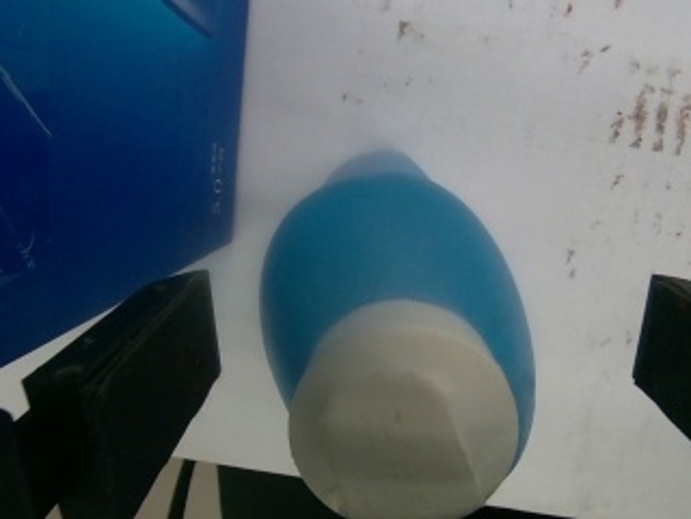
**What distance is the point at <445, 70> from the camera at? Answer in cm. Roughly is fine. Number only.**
23

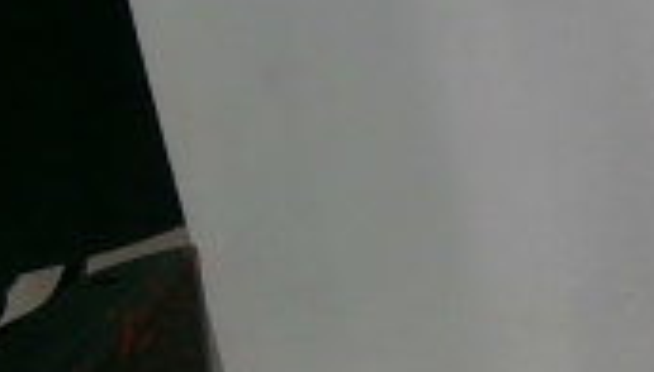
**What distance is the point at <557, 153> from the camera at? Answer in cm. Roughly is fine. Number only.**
26

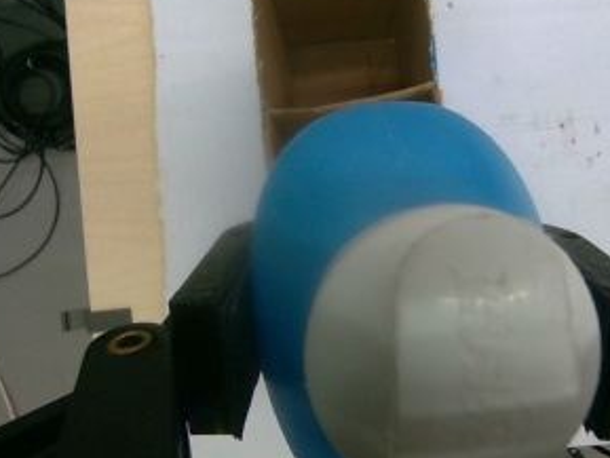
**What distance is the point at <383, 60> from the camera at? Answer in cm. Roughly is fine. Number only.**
41

